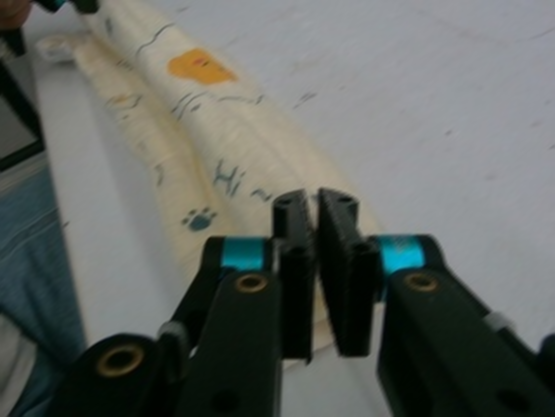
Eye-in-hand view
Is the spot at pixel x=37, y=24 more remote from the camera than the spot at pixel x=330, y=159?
yes
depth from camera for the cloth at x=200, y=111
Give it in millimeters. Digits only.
196
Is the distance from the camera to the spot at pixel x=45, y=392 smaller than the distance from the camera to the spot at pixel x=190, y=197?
no
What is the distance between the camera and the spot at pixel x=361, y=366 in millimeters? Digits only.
137
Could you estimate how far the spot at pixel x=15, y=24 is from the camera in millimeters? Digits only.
311
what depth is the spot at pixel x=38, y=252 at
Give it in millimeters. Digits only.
338
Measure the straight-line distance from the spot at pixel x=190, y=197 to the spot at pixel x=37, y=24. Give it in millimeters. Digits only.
361
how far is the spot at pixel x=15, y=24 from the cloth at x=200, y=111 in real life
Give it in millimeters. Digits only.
238
